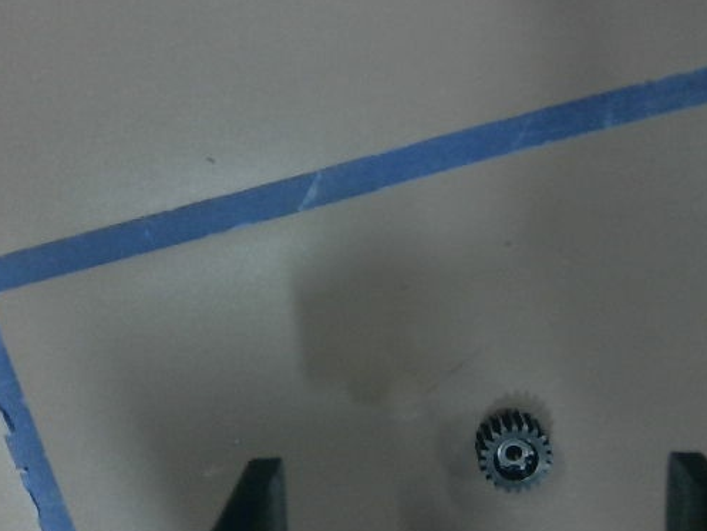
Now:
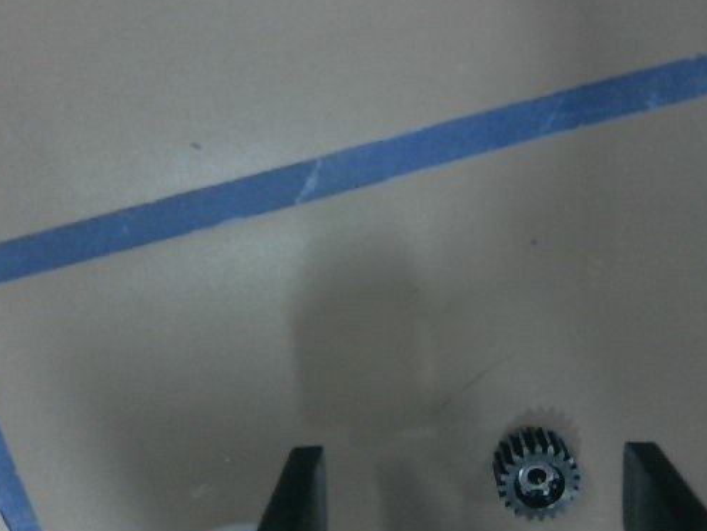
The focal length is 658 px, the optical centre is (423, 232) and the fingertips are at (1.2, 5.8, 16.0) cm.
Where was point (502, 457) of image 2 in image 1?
[483, 435]
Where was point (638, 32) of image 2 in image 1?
[594, 60]
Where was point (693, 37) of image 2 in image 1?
[642, 65]
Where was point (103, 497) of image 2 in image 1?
[123, 477]
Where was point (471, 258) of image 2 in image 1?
[453, 258]
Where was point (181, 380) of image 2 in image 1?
[196, 369]
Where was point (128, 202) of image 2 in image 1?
[151, 210]
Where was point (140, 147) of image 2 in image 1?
[161, 161]
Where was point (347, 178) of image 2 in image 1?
[344, 188]
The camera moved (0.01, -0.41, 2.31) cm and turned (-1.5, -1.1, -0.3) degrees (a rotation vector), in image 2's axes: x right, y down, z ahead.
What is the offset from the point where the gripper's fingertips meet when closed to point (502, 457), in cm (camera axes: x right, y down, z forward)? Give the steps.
Match in image 1: (483, 435)
Lens distortion: small
Without the rotation = (483, 435) rotated by (1.5, 1.1, 0.3) degrees = (494, 417)
Disparity in y = 417 − 457 = -40 px
Pixels from centre = 417 − 232 = 185 px
Depth = (focal length × move down − pixels from centre × move ahead) / disparity = (658 × (-0.41) − 185 × 2.31) / (-40) = (-269.78 − 427.35) / (-40) = -697.13 / (-40) = 17.4 cm
Right of the camera = (x − centre x) × depth / focal length = (502 − 423) × 17.4 / 658 = 2.1 cm
Down from the camera = (y − centre y) × depth / focal length = (457 − 232) × 17.4 / 658 = 5.9 cm
Offset = (right, down, depth) − fingertips = (2.1, 5.9, 17.4) − (1.2, 5.8, 16.0) = (0.9, 0.1, 1.4) cm
Would closing now pinch that exact spot? maybe
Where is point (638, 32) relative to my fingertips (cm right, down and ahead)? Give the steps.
Match in image 1: (594, 60)
Lens distortion: small
Without the rotation = (594, 60) rotated by (1.5, 1.1, 0.3) degrees = (610, 41)
Disparity in x = 610 − 638 = -28 px
Pixels from centre = 610 − 423 = 187 px
Depth = (focal length × move right − pixels from centre × move ahead) / disparity = (658 × 0.01 − 187 × 2.31) / (-28) = (6.58 − 431.97) / (-28) = -425.39 / (-28) = 15.2 cm
Right of the camera = (x − centre x) × depth / focal length = (638 − 423) × 15.2 / 658 = 5.0 cm
Down from the camera = (y − centre y) × depth / focal length = (32 − 232) × 15.2 / 658 = -4.6 cm
Offset = (right, down, depth) − fingertips = (5.0, -4.6, 15.2) − (1.2, 5.8, 16.0) = (3.8, -10.4, -0.8) cm
Would closing now pinch that exact spot? no
